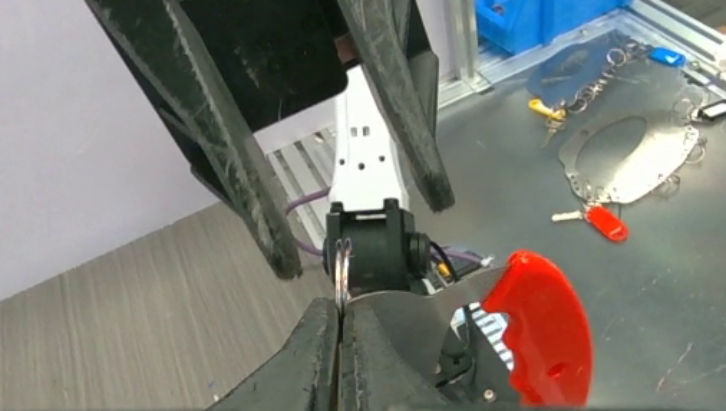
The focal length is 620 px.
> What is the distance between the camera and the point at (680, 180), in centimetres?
66.7 centimetres
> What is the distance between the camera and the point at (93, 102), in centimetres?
68.6 centimetres
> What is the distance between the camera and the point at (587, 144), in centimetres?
72.9 centimetres
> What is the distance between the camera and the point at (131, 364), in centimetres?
64.6 centimetres
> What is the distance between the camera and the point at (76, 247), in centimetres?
78.3 centimetres
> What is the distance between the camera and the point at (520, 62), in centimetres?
86.8 centimetres
